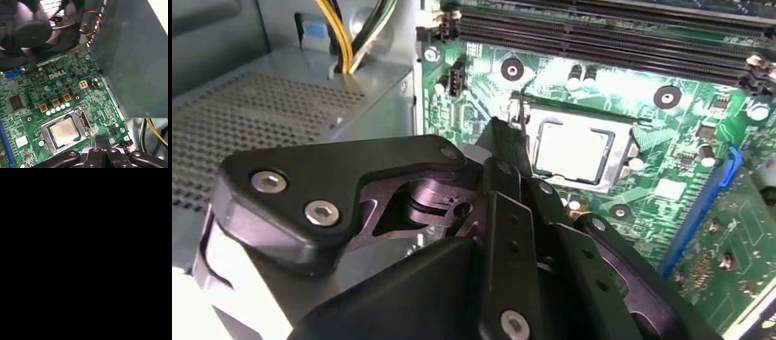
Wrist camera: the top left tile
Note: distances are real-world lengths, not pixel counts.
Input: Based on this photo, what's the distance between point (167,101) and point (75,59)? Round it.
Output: distance from point (167,101) to point (75,59) is roughly 16 cm
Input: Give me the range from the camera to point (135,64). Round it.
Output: Point (135,64) sits 14 cm from the camera.
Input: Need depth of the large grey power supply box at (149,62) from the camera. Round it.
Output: Relative to the camera, the large grey power supply box at (149,62) sits at a depth of 12 cm.
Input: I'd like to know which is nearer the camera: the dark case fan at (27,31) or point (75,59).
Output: In the depth comparison of the dark case fan at (27,31) and point (75,59), the closer one is the dark case fan at (27,31).
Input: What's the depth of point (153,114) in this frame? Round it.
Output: From the viewpoint of this photo, point (153,114) is 15 cm away.
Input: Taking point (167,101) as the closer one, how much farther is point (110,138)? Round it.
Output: Behind point (167,101), at a greater camera distance, sits point (110,138), by 9 cm.
